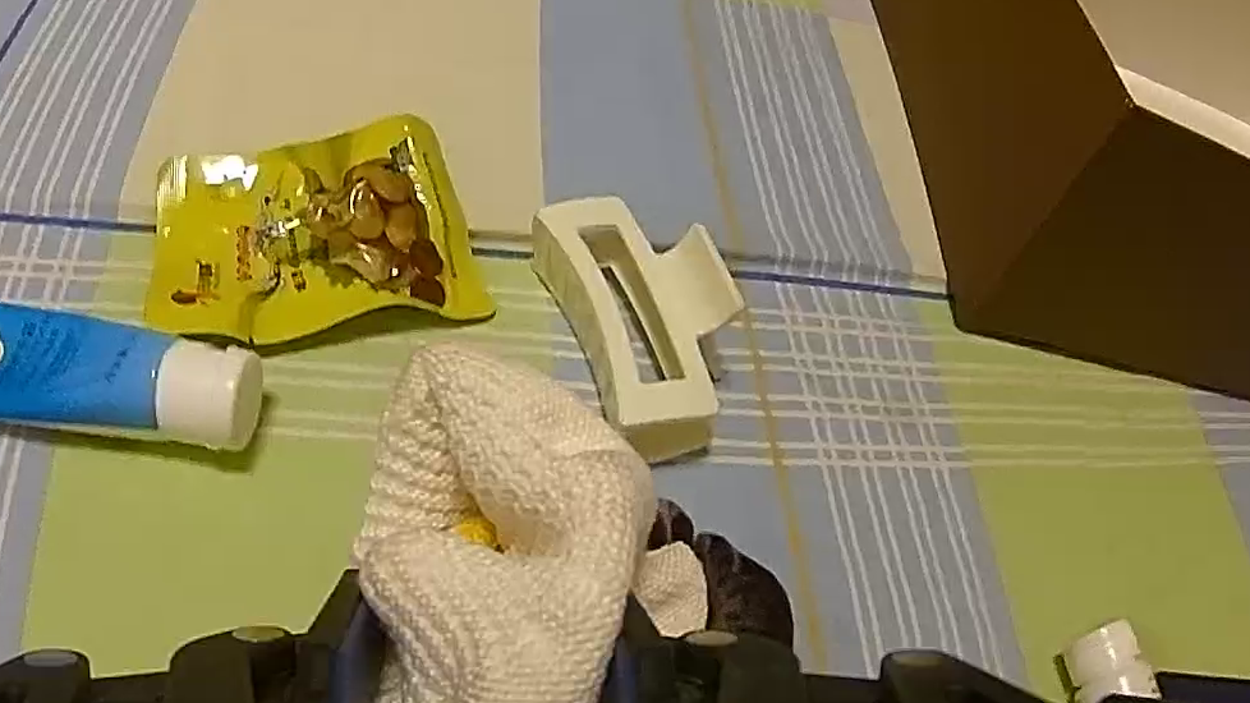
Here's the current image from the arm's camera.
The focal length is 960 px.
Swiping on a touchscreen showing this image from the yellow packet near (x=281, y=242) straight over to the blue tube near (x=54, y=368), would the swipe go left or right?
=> Left
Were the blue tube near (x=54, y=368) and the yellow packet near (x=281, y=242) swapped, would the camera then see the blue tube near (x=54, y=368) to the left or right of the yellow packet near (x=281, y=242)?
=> Right
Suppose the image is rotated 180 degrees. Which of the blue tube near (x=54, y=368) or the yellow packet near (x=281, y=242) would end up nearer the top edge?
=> The blue tube
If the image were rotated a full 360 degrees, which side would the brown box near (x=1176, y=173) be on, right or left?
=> Right
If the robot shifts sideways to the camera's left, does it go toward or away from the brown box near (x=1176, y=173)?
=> Away from
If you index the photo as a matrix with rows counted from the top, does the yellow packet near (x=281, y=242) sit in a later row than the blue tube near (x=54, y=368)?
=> No
